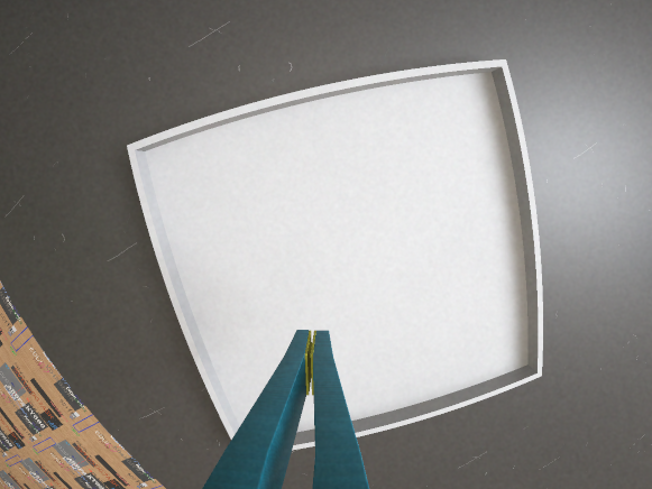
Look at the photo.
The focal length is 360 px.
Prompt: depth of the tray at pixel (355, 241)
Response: 199mm

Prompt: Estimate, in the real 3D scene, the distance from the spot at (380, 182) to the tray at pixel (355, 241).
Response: 36mm

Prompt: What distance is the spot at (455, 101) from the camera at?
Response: 186mm

